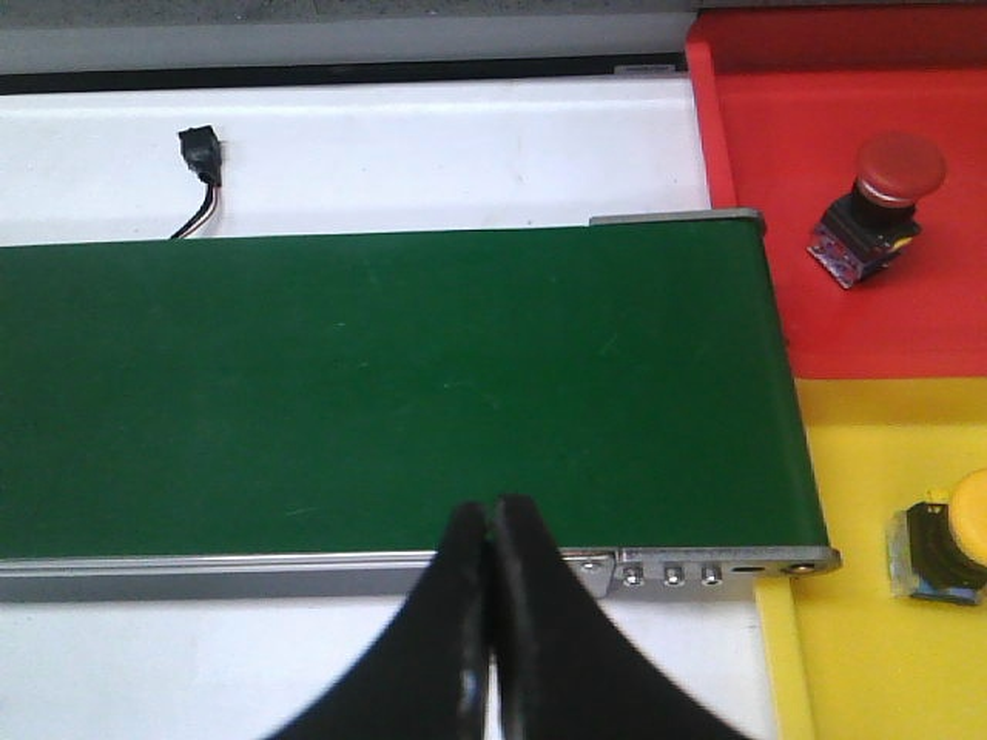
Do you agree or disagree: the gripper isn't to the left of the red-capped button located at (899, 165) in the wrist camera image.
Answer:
disagree
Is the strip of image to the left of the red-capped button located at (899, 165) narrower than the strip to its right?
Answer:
no
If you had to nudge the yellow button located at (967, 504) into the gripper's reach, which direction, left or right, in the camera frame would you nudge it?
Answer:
left
